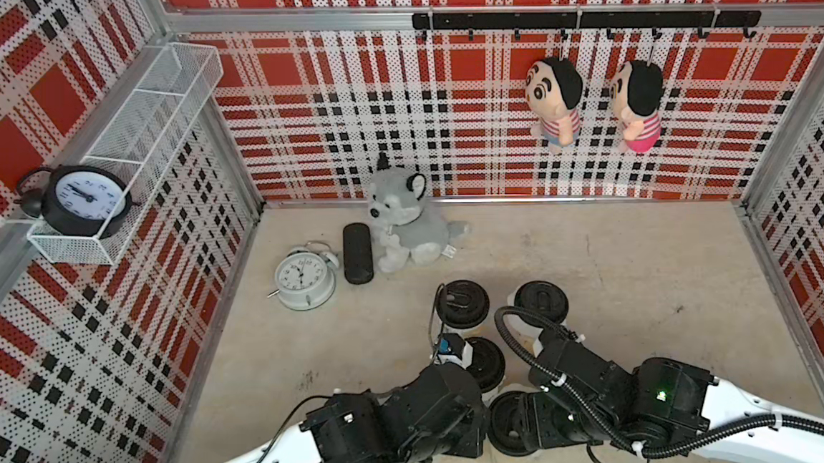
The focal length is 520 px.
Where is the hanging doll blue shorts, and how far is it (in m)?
(553, 84), 0.930 m
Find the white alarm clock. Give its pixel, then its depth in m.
(306, 280), 1.047 m
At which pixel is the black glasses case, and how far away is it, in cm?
(357, 238), 115.1 cm
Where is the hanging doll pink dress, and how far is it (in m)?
(638, 86), 0.975 m
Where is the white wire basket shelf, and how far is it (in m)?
(108, 189), 0.674 m
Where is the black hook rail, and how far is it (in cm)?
(702, 21), 91.1 cm
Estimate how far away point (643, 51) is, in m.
0.996
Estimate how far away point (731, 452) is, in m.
0.461
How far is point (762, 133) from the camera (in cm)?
113.8
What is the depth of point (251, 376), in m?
0.957
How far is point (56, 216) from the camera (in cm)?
62.2
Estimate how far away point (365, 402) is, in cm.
52.9
